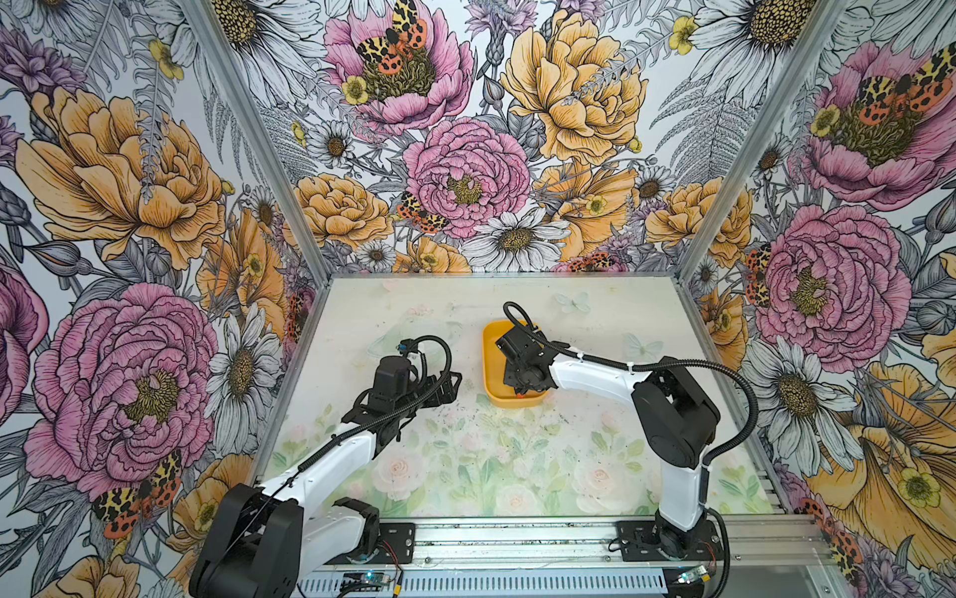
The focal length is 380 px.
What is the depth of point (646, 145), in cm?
95.3
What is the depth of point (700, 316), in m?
1.195
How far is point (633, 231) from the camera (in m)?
1.160
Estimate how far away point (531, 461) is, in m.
0.862
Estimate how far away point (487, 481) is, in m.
0.833
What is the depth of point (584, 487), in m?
0.826
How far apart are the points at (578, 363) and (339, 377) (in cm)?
68.3
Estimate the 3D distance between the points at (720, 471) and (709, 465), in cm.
39.1
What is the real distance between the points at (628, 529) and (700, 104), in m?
0.952
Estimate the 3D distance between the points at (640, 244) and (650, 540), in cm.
81.9
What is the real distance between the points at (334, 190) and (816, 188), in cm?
113.1
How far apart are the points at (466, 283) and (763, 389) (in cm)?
85.7
